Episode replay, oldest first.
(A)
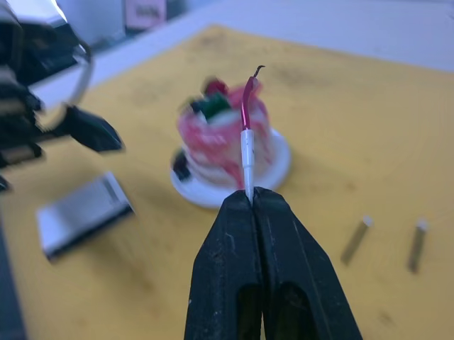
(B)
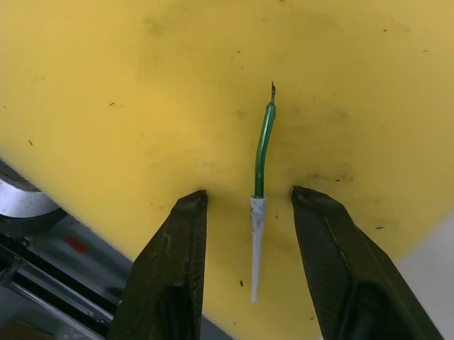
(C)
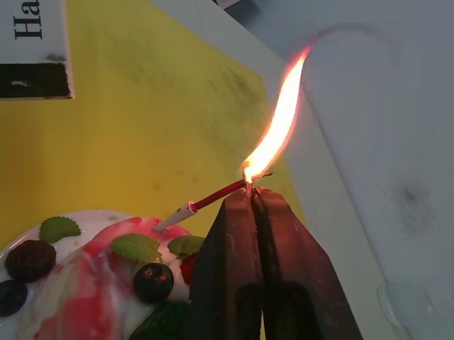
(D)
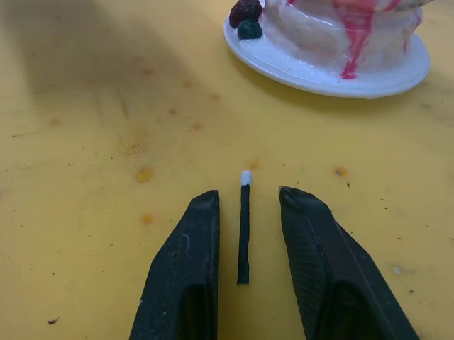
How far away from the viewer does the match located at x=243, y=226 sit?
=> 9.6 cm.
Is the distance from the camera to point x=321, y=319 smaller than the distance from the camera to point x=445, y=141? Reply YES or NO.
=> YES.
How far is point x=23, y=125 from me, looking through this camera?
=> 12.4 cm.
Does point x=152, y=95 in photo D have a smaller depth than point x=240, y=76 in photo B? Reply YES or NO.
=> NO.
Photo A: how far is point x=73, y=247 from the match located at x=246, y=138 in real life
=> 21.8 cm.
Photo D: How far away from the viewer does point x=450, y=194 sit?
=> 11.2 cm.
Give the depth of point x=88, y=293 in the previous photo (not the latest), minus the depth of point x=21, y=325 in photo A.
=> -10.6 cm.
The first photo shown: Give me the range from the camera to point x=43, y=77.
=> 22.8 cm.
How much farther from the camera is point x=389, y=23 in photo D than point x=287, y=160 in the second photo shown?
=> 2.9 cm.
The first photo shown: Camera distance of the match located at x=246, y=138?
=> 11.4 cm.
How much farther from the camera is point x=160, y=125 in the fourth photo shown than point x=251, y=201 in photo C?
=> 4.1 cm.
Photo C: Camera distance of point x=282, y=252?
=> 6.3 cm.
